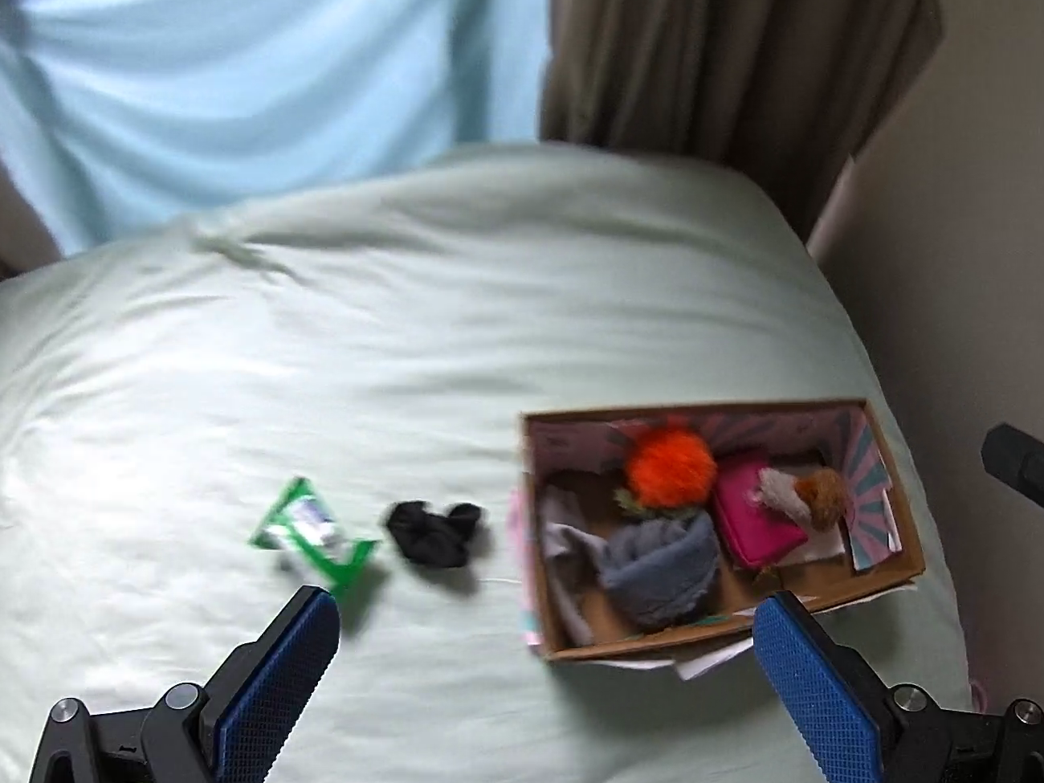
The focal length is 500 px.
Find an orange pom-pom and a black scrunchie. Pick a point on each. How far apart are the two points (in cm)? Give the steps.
Orange pom-pom: at (669, 467), depth ≈ 35.7 cm
Black scrunchie: at (434, 532), depth ≈ 38.4 cm
Offset in the image plane ≈ 18.7 cm
Depth offset = 38.4 - 35.7 = 2.7 cm
Distance = sqrt(offset in the image plane^2 + depth offset^2) = sqrt(18.7^2 + 2.7^2) = 18.9 cm
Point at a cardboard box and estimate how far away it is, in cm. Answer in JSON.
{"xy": [898, 515], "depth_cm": 33.9}
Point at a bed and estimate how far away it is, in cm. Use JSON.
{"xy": [306, 323], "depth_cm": 49.6}
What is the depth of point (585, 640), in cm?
35.6
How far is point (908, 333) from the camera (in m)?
0.605
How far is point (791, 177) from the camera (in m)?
0.723
